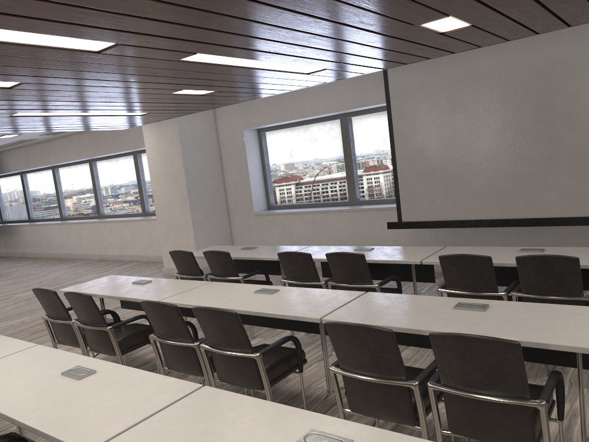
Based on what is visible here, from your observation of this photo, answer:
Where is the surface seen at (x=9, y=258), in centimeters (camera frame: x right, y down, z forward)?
(-794, 104, 1421)

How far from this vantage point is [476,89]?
5605mm

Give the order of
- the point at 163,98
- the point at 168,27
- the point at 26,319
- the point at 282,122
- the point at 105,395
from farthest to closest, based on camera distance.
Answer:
the point at 282,122, the point at 26,319, the point at 163,98, the point at 168,27, the point at 105,395

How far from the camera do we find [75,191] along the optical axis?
503 inches

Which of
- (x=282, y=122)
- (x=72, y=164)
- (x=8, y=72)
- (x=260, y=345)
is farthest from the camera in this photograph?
(x=72, y=164)

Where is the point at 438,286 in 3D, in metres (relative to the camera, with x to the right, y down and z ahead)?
(1.76, 0.79, 6.22)

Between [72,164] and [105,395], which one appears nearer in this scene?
[105,395]

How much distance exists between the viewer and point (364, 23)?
298cm

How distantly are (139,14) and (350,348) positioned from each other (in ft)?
6.06

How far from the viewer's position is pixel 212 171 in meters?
8.81

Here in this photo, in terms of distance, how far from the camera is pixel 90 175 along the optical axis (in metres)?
12.3

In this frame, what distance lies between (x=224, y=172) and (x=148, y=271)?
2.43m

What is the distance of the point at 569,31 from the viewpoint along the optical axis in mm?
4996

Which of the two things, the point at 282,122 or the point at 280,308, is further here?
the point at 282,122

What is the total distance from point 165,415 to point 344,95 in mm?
5987

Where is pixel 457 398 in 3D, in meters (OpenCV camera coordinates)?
(0.73, 0.79, 2.29)

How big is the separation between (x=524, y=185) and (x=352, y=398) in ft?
12.5

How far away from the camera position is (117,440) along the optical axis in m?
1.90

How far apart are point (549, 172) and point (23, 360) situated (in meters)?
5.01

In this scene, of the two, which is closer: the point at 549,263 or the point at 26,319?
the point at 549,263

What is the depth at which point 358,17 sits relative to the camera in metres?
2.82

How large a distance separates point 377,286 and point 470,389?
1946mm

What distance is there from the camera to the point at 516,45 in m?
5.29
